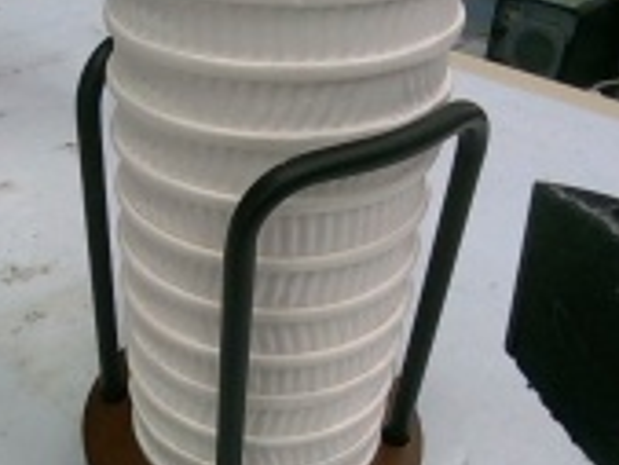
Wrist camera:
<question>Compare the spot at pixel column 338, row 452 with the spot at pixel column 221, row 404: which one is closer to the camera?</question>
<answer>The spot at pixel column 221, row 404.</answer>
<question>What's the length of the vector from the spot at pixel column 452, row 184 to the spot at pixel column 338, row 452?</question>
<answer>~7.8 cm</answer>
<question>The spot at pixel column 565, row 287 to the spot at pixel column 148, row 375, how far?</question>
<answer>It's about 13.4 cm.</answer>
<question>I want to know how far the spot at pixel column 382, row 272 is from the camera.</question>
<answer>Looks like 19.0 cm.</answer>
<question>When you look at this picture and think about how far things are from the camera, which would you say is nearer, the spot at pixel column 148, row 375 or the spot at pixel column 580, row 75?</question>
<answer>Closer: the spot at pixel column 148, row 375</answer>
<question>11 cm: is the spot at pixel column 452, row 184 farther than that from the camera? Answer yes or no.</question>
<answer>yes</answer>
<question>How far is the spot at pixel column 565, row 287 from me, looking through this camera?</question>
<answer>The camera is 10.8 cm from the spot at pixel column 565, row 287.</answer>
